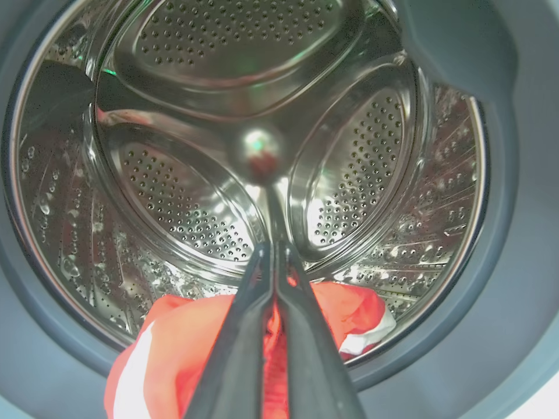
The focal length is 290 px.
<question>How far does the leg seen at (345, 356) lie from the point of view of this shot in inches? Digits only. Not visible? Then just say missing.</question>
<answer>missing</answer>
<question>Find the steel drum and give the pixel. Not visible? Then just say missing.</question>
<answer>(181, 197)</answer>
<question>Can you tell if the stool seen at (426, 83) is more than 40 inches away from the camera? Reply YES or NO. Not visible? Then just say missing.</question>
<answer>missing</answer>
